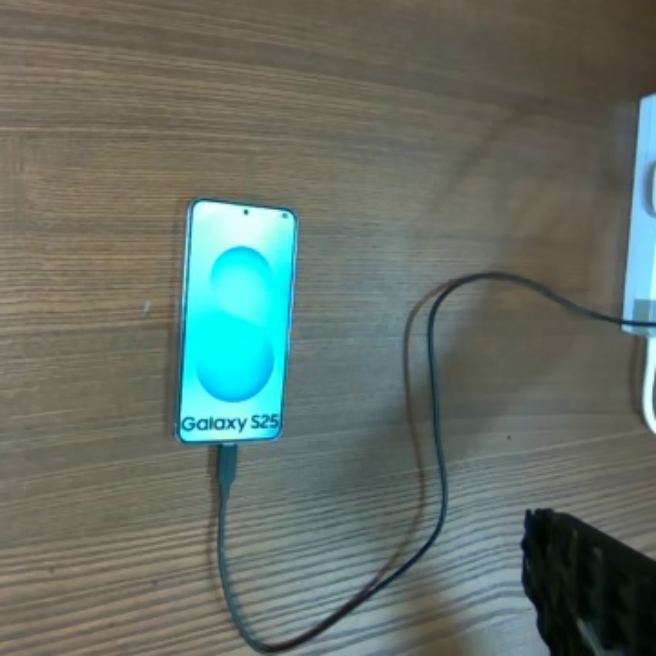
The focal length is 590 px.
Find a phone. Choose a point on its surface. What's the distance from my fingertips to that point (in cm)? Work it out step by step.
Where the fingertips would meet: at (254, 539), depth: about 9.5 cm
Phone: at (241, 235), depth: about 35.5 cm
Forward = object depth - fingertip depth = 35.5 - 9.5 = 26.0 cm
Right of the fingertips: about -1.1 cm
Down from the fingertips: about -9.0 cm
Straight-line distance = sqrt(forward^2 + right^2 + down^2) = sqrt(26.0^2 + (-1.1)^2 + (-9.0)^2) = 27.5 cm
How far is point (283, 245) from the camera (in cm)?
36.6
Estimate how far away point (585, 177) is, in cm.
48.5
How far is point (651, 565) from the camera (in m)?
0.073
